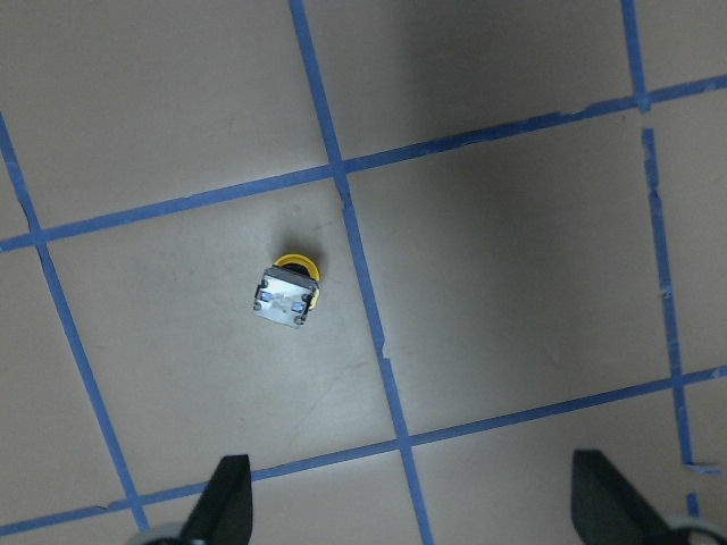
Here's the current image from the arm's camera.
Relative to the camera, is the spot at pixel x=581, y=489 farther off than the spot at pixel x=99, y=492?
no
Tell me if the spot at pixel x=59, y=519 is nearer to the camera than 68 cm.
yes
distance from camera to the spot at pixel x=109, y=148? No need to be exact.
40 cm
distance from camera to the spot at pixel x=615, y=459? No need to be exact.
47 cm
How far into the scene is the spot at pixel x=709, y=201, counting from the camera? No need to be exact.
42 cm
Estimate the camera's range to the spot at pixel x=610, y=383. No need to be exact.
45 cm
What's the spatial distance between the spot at pixel x=615, y=459 and the spot at pixel x=709, y=201? No need to be exact.
23 cm
How far does the spot at pixel x=610, y=383 sit from the spot at pixel x=109, y=148? No need to be exact.
45 cm
